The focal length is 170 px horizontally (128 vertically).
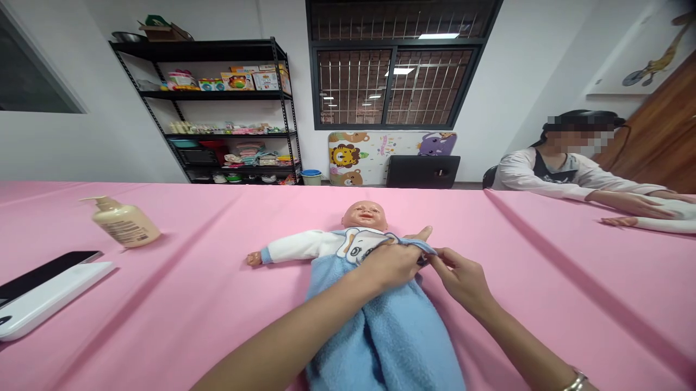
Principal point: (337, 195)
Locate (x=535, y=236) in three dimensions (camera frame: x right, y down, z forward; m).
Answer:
(0.532, 0.147, 0.466)

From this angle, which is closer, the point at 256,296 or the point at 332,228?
the point at 256,296

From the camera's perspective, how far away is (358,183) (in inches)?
93.87

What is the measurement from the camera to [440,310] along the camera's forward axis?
289 millimetres

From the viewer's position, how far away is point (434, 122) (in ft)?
7.53

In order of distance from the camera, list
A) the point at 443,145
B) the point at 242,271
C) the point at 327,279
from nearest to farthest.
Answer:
the point at 327,279 < the point at 242,271 < the point at 443,145

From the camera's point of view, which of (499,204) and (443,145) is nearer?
(499,204)

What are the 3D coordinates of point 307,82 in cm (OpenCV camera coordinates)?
(-31.4, -160.2, 186.3)

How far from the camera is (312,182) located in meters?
2.30

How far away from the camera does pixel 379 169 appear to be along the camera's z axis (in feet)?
7.76

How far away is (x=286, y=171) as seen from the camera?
2245 millimetres

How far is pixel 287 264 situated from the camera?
1.245ft

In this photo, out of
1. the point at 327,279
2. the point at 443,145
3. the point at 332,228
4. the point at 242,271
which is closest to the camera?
the point at 327,279

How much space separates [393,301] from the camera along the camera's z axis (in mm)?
233

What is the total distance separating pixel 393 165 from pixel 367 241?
2300 mm

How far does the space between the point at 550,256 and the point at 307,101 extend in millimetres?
2387

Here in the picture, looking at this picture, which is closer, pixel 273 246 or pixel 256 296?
pixel 256 296

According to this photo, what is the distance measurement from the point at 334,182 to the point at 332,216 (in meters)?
1.90

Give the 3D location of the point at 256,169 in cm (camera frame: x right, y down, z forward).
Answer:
(-106.3, -45.7, 231.8)

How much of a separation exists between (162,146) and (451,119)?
3553 millimetres

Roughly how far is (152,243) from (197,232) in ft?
0.34

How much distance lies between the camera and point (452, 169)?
2.42 m

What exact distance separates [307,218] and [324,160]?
6.217 feet
